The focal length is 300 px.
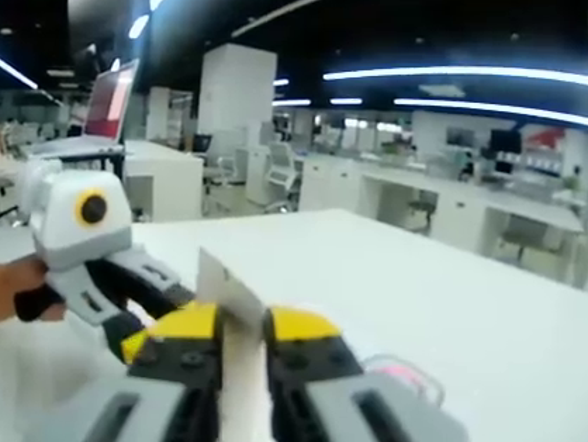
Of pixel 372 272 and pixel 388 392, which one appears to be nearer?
pixel 388 392

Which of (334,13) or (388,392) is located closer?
(388,392)

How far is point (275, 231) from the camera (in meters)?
0.787

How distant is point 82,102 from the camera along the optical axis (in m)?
4.166

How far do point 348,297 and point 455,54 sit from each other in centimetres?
471.3

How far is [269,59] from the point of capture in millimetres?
4870

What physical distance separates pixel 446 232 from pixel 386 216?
3.427 ft

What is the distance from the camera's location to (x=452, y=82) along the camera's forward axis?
14.642 feet

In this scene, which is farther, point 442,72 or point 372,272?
point 442,72

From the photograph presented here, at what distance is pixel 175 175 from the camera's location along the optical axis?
80.84 inches

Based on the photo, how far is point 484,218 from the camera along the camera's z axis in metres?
1.820

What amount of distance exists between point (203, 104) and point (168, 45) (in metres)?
1.412

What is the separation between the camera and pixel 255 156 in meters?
3.967

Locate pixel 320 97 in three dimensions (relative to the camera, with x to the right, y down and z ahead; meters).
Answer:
(0.563, -2.364, 5.385)

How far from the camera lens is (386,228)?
919 mm

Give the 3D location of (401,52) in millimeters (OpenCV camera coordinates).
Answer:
(1890, -2638, 4053)

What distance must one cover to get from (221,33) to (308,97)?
6.929 feet
